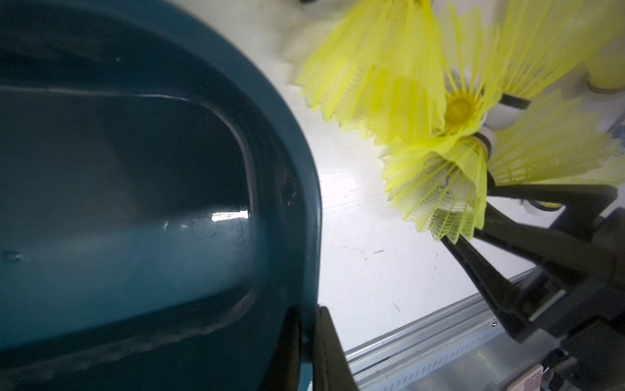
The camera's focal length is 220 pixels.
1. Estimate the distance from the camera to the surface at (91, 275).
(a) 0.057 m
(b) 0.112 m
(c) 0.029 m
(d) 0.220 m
(b)
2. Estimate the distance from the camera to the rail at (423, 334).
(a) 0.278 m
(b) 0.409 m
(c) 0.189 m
(a)
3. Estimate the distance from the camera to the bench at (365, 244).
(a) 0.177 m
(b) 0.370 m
(a)
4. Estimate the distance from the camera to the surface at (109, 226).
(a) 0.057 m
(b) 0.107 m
(b)
